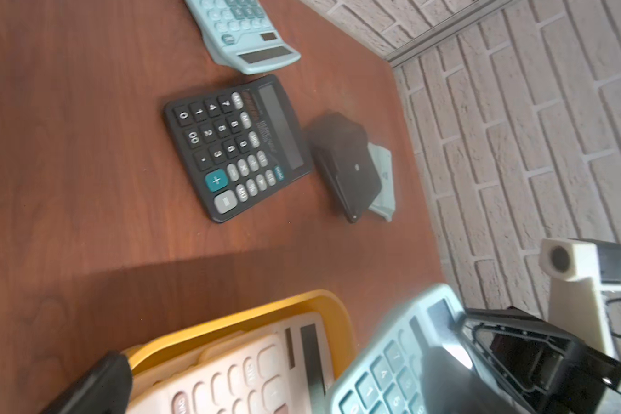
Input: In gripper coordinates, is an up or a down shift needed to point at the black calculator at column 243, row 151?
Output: Down
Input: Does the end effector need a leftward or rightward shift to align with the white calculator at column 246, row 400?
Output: Left
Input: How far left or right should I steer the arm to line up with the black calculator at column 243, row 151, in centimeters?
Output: 3.6 cm left
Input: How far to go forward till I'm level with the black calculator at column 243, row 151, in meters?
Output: Roughly 0.243 m
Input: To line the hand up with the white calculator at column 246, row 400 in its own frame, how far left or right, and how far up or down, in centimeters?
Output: 2.1 cm left; 13.0 cm down
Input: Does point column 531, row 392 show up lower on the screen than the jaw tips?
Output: Yes
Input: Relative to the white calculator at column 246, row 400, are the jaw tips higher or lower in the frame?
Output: Higher
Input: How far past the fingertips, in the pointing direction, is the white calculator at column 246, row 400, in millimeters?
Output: Roughly 63 mm
